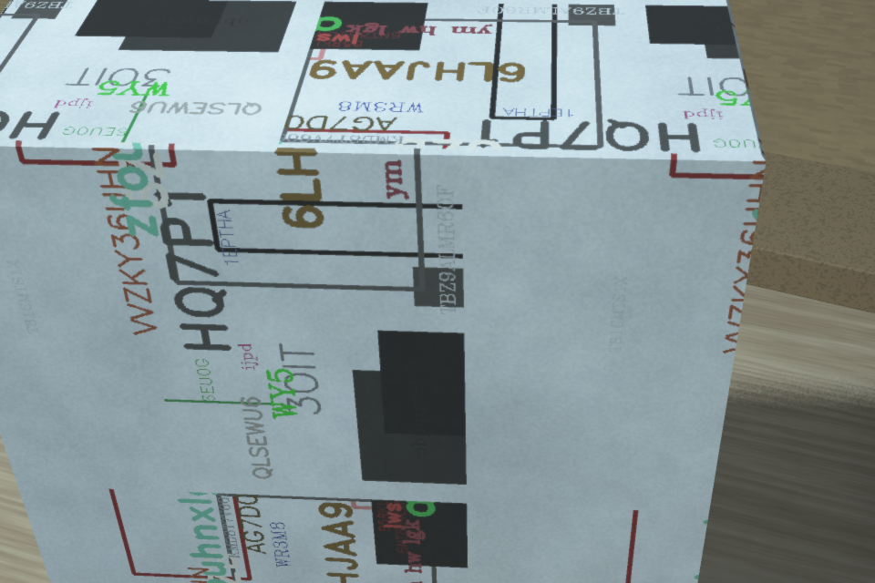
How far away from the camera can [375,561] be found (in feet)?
0.96

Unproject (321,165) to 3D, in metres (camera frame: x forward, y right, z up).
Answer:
(0.226, -0.021, 0.022)

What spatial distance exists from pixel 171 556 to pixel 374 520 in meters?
0.05

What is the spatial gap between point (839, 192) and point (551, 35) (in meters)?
0.33

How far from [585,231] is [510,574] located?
0.324 feet

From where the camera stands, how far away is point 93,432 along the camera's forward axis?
0.27m

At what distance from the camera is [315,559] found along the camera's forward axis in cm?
29.5

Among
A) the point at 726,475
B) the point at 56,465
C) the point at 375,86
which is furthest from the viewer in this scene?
the point at 726,475

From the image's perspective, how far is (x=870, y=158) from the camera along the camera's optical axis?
2329mm

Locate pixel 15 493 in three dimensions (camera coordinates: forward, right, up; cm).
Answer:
(45.3, -15.1, -7.2)

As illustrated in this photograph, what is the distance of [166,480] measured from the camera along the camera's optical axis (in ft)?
0.93

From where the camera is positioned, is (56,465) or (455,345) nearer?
(455,345)

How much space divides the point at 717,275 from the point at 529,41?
0.06 metres

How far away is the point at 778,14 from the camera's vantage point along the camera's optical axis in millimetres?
2789

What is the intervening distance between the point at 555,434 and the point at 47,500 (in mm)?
117

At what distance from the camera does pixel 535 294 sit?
24.1cm

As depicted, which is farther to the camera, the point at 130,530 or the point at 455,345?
the point at 130,530

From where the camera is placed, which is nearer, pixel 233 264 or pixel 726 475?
pixel 233 264

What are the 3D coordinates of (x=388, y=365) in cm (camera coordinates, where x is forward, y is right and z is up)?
(25.5, -1.0, -1.5)

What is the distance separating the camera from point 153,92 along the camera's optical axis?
0.24 metres

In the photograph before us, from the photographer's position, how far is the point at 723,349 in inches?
9.68

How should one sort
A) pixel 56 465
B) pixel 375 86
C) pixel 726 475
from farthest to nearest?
pixel 726 475
pixel 56 465
pixel 375 86

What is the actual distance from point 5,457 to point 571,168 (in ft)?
1.04
